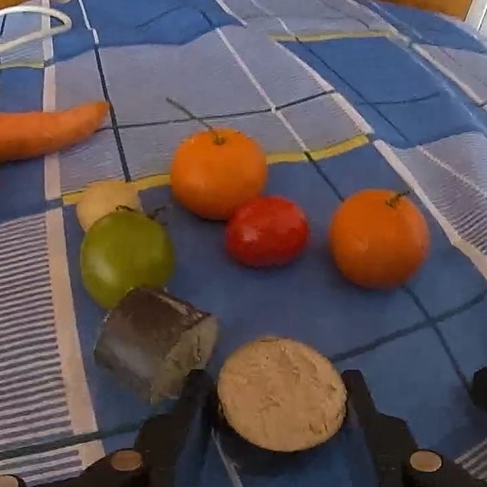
How much is the width of the orange at column 380, row 241? (Unit: centimeters) Approximately 3.9 centimeters
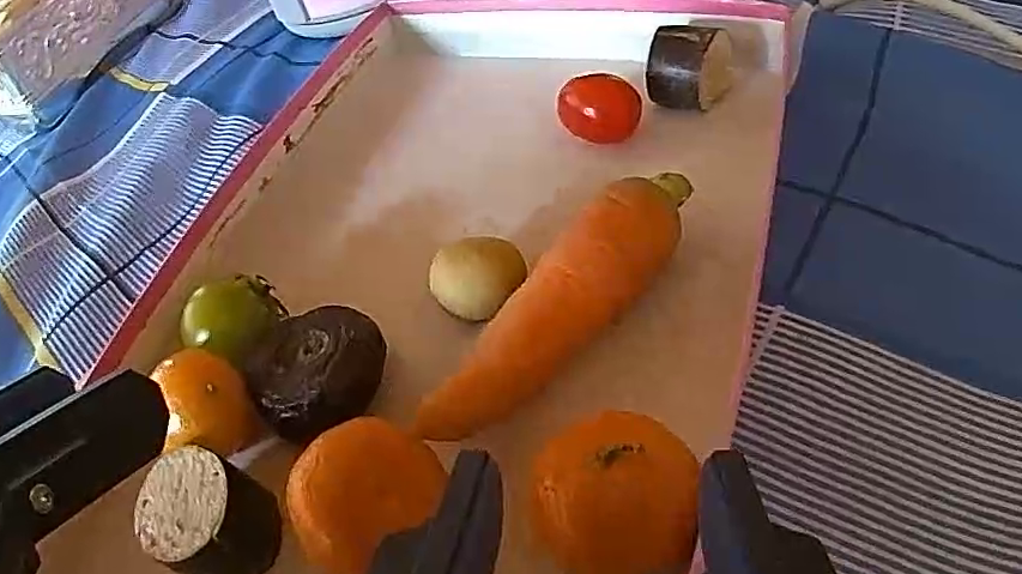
How much is the width of the carrot? (Unit: centimeters) Approximately 2.4 centimeters
